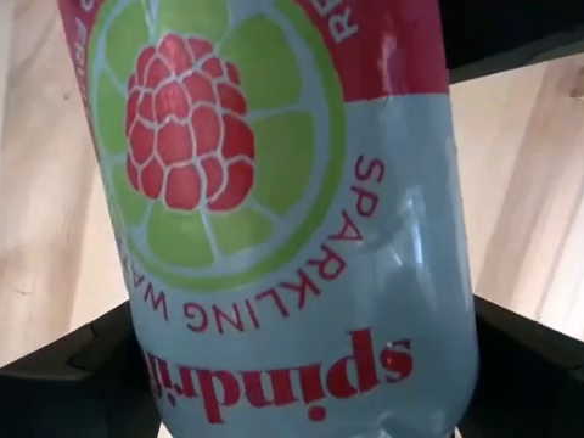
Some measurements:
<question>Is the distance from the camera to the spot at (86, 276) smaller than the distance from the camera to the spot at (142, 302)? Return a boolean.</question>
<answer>false</answer>
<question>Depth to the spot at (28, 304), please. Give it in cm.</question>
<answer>21.9 cm</answer>
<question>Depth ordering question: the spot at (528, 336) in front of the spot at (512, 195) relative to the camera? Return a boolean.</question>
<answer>true</answer>
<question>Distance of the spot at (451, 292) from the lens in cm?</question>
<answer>6.3 cm</answer>
